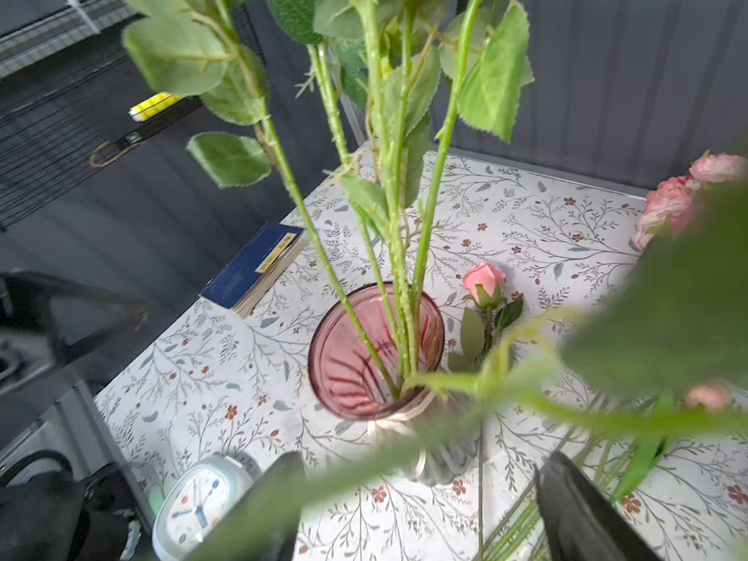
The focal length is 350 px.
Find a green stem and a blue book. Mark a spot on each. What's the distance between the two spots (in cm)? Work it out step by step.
Green stem: at (473, 13), depth ~ 13.4 cm
Blue book: at (237, 289), depth ~ 61.0 cm
Difference in the image plane ~ 36.7 cm
Depth difference = 61.0 - 13.4 = 47.6 cm
Straight-line distance = sqrt(difference in the image plane**2 + depth difference**2) = sqrt(36.7**2 + 47.6**2) = 60.1 cm
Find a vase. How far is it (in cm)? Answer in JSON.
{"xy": [350, 386], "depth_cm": 25.5}
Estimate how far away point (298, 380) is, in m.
0.490
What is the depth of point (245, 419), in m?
0.473
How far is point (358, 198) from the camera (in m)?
0.224
